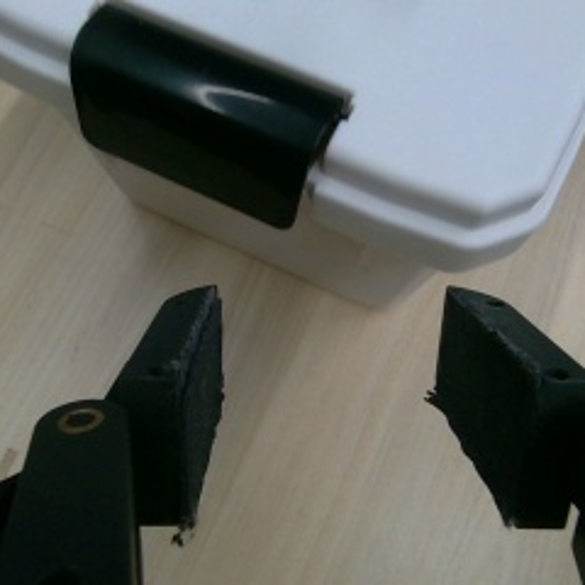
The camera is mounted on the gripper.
<question>How wide does the latch measure? Reply in plain English.</question>
<answer>Just about 0.037 m.</answer>
<question>I need the length of the latch. Reply in plain English.</question>
<answer>It comes to about 0.068 m.</answer>
<question>Say the depth of the box. Reply in plain English.</question>
<answer>Roughly 0.129 m.</answer>
<question>Estimate the distance that separates the box located at (449, 110) and the latch located at (208, 113). Reply in plain English.</question>
<answer>I get 0.059 m.</answer>
